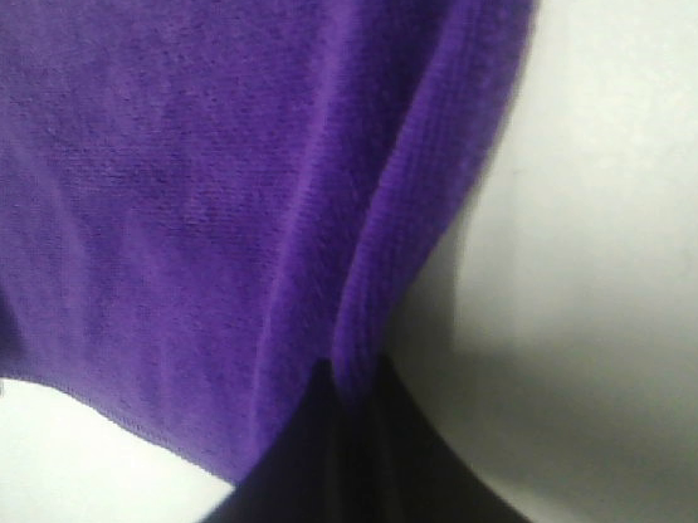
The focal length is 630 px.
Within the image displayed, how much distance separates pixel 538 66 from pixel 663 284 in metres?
0.033

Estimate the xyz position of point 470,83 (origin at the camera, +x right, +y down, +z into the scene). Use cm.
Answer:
(1.8, -2.6, 9.3)

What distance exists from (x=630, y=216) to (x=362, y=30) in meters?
0.050

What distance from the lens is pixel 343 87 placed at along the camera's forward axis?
0.106 m

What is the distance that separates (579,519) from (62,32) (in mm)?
162

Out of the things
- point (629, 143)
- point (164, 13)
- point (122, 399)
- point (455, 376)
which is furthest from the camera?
point (122, 399)

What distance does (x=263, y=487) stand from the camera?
0.077 m

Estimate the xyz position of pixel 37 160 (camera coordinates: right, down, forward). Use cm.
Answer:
(-9.4, -3.0, 19.0)

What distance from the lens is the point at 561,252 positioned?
0.294ft

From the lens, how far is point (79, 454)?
243mm

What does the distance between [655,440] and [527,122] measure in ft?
0.157

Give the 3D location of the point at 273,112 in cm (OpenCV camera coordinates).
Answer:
(-1.5, -2.9, 12.3)

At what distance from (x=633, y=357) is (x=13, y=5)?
7.02 inches

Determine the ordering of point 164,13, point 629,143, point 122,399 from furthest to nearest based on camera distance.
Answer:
point 122,399, point 164,13, point 629,143

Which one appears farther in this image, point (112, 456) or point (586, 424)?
point (112, 456)

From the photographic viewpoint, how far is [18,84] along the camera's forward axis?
0.185 metres

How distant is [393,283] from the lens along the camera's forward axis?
4.29 inches

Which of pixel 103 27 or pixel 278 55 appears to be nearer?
pixel 278 55

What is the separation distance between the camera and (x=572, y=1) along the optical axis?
8.0cm

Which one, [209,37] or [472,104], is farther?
[209,37]

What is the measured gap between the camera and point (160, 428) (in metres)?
0.182

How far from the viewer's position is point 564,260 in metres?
0.090

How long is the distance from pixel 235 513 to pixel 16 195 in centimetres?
17.3
